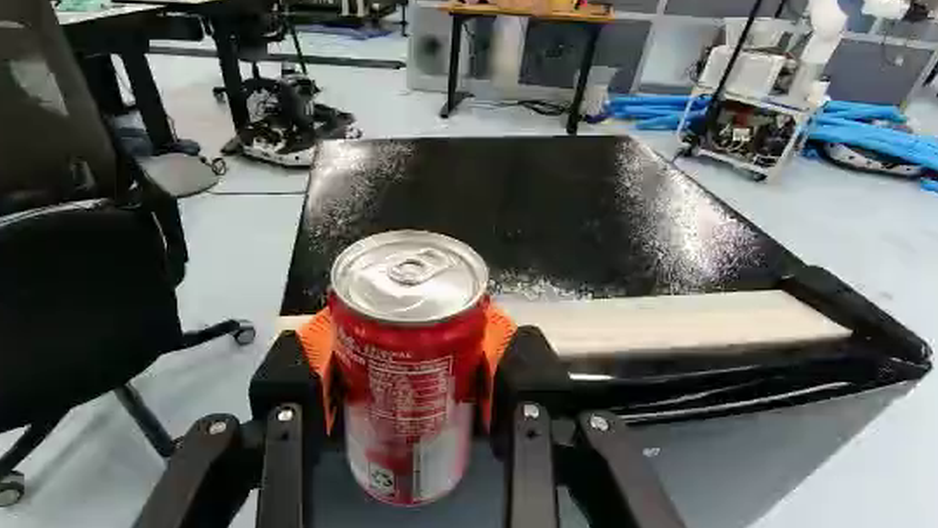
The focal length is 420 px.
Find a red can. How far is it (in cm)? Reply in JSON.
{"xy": [410, 299], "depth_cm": 14.1}
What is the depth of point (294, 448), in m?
0.116
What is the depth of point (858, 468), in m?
1.037
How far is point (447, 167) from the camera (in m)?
0.512
